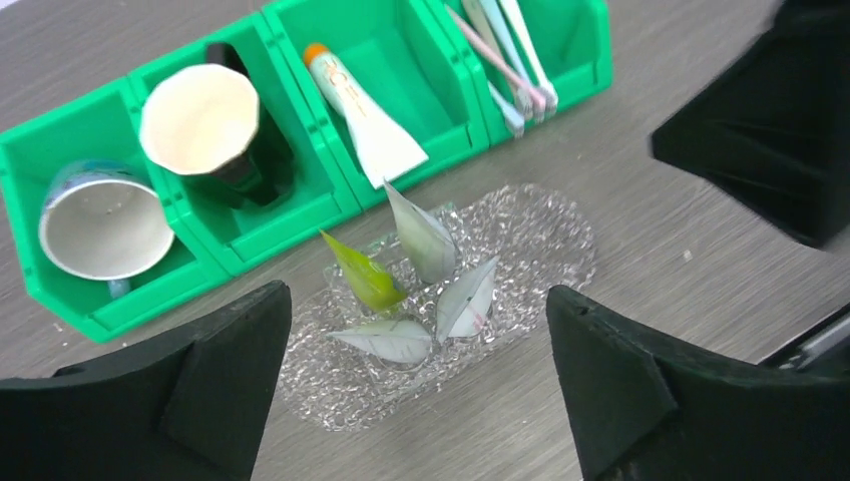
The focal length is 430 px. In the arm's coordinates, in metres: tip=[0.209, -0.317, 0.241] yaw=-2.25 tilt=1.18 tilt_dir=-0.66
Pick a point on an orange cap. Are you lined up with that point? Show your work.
Orange cap: at (317, 49)
Where the gripper would land if lowered vertically: (432, 344)
Offset right in the image ≈ -0.106 m
Offset up in the image ≈ 0.263 m
Image right, in the arm's axes = (cos(yaw), sin(yaw)) = (cos(-2.25), sin(-2.25)) = (-0.628, -0.778)
Image up, in the arm's axes = (-sin(yaw), cos(yaw)) = (0.778, -0.628)
Move = offset right × image right + offset up × image up = -0.106 × (-0.628, -0.778) + 0.263 × (0.778, -0.628) = (0.271, -0.083) m
Target = tip + move = (0.209, -0.317) + (0.271, -0.083) = (0.480, -0.400) m
Distance to move = √(0.271² + (-0.083)²) = 0.283 m
Lined up (within 0.02 m)? 0.283 ≥ 0.02, so no
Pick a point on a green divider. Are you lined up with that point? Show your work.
Green divider: at (86, 130)
Where the gripper would land if lowered vertically: (432, 344)
Offset right in the image ≈ -0.288 m
Offset up in the image ≈ 0.169 m
Image right, in the arm's axes = (cos(yaw), sin(yaw)) = (cos(-2.25), sin(-2.25)) = (-0.628, -0.778)
Image up, in the arm's axes = (-sin(yaw), cos(yaw)) = (0.778, -0.628)
Move = offset right × image right + offset up × image up = -0.288 × (-0.628, -0.778) + 0.169 × (0.778, -0.628) = (0.312, 0.118) m
Target = tip + move = (0.209, -0.317) + (0.312, 0.118) = (0.521, -0.199) m
Distance to move = √(0.312² + 0.118²) = 0.334 m
Lined up (within 0.02 m)? 0.334 ≥ 0.02, so no
